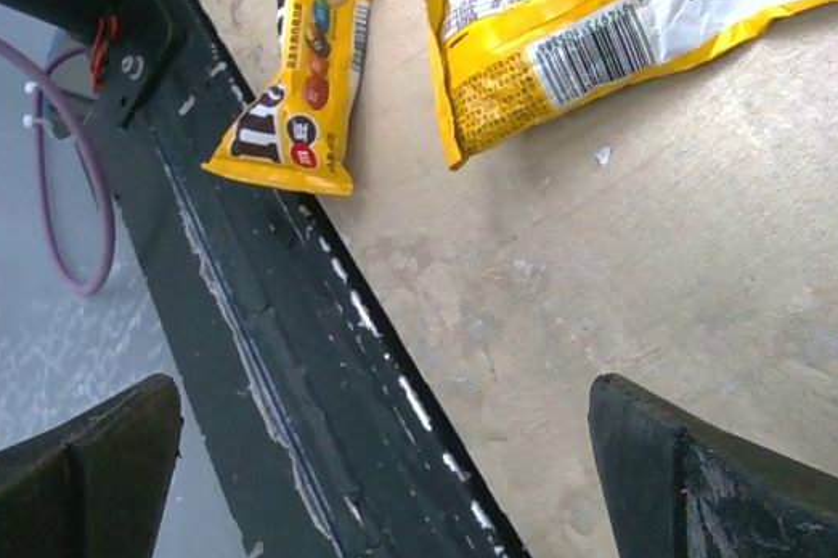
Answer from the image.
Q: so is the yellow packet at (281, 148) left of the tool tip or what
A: yes
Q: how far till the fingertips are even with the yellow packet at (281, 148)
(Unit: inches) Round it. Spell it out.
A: six inches
